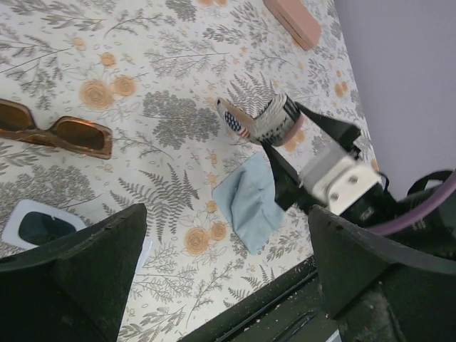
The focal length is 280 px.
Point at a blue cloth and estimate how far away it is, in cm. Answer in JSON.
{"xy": [244, 195], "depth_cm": 45.8}
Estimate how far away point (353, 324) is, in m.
0.094
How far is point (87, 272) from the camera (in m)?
0.088
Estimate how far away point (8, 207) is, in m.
0.279
